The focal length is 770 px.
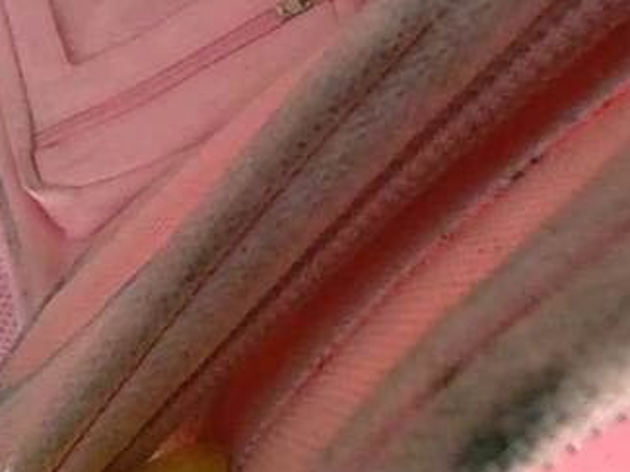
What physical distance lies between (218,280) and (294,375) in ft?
0.045

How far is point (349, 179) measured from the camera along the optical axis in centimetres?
7.6

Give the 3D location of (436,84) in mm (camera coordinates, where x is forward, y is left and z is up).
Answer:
(73, -11, 14)

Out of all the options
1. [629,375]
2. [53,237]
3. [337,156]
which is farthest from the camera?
[53,237]

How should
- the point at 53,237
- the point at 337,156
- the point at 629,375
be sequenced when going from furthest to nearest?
1. the point at 53,237
2. the point at 337,156
3. the point at 629,375

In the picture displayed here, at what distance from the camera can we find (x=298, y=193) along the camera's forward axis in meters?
0.077

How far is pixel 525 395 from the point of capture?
0.188 ft

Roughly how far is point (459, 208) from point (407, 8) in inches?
0.77

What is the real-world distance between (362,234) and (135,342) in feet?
0.087

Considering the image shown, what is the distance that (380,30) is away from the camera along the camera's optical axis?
7.4cm

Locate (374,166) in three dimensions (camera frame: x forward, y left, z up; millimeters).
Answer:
(76, -6, 7)

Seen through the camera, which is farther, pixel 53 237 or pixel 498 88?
pixel 53 237

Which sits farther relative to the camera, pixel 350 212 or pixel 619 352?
pixel 350 212

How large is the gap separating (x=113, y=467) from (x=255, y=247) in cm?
2.9

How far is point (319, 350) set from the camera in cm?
8.3

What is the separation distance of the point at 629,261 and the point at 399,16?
31mm

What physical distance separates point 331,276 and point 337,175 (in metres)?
0.012

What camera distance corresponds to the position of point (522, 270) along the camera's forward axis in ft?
0.201

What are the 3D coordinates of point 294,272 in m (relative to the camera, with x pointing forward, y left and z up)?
(0.082, 0.002, -0.004)

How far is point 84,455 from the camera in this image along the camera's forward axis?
8.2 centimetres

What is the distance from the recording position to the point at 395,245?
3.12 inches

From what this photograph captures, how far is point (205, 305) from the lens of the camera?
3.18 inches
